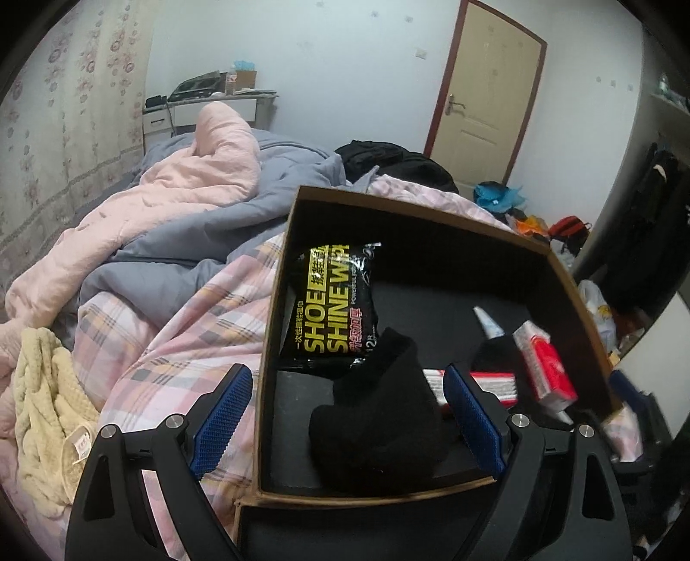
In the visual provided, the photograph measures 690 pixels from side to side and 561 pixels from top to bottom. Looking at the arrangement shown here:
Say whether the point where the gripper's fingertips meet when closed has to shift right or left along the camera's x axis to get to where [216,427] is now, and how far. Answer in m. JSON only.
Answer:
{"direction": "left", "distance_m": 0.047}

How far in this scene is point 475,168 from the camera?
6.820ft

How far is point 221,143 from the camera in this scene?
1.324 ft

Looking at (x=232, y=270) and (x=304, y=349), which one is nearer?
(x=304, y=349)

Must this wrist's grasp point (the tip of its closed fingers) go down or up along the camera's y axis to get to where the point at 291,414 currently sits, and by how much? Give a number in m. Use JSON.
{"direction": "down", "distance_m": 0.067}

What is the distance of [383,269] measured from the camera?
0.334 metres

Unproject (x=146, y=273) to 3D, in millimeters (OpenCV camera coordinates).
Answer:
(-248, -23, 261)

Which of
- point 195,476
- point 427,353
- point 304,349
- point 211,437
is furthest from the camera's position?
point 427,353

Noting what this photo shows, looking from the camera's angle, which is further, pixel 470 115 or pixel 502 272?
pixel 470 115

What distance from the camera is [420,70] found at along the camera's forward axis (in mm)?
1458

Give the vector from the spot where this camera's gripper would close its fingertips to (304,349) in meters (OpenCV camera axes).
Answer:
(-0.038, 0.016, 0.102)

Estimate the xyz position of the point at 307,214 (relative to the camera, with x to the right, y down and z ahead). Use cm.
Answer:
(-4.5, -8.7, 28.5)

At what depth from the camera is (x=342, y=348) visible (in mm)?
235

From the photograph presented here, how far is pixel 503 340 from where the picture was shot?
0.299 metres

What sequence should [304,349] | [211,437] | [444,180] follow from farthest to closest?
1. [444,180]
2. [304,349]
3. [211,437]

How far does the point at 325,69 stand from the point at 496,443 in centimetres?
215.8

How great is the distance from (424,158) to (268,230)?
918 mm

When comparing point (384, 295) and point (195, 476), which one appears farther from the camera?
point (384, 295)

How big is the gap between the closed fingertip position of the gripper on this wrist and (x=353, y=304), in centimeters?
12.8

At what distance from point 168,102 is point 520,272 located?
211.5 centimetres

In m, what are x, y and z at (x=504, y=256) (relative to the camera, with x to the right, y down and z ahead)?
(0.213, -0.050, 0.316)

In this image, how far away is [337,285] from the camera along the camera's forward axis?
0.263m

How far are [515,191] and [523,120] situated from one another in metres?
0.778

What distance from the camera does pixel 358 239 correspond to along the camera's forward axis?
0.307m

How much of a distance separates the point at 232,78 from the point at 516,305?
6.209ft

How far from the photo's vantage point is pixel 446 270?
0.337 metres

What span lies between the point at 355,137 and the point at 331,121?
0.231 m
